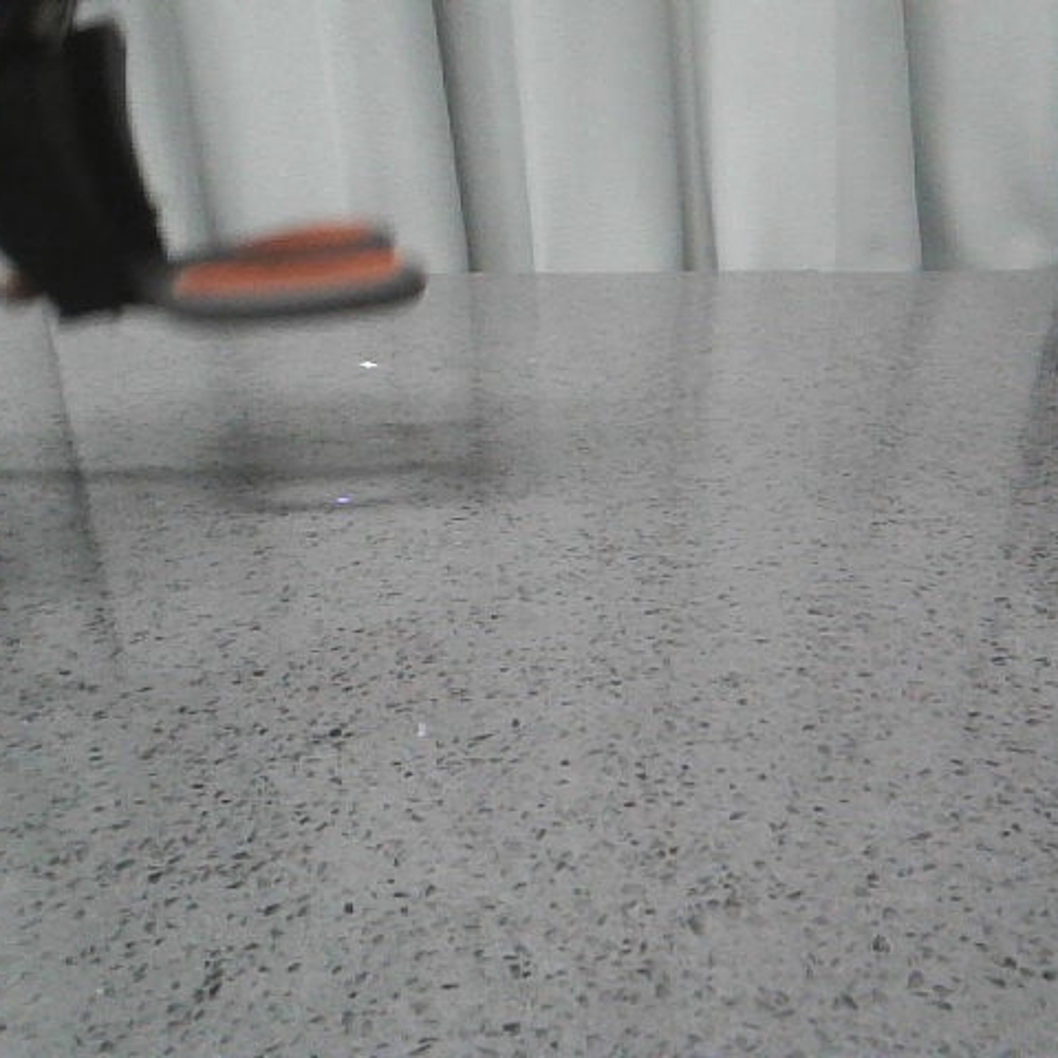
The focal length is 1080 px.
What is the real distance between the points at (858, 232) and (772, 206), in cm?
5.5
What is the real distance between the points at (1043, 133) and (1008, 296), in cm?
10.3
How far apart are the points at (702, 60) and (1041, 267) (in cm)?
25.6
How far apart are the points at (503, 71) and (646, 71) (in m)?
0.094
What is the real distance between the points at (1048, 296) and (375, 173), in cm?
43.3
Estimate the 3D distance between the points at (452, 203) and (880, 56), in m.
0.267
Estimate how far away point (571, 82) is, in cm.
62.8
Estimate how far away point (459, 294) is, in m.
0.681
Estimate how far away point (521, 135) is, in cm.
67.7
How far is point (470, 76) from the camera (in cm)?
67.9
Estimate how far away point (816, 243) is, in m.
0.667
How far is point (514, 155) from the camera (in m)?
0.684
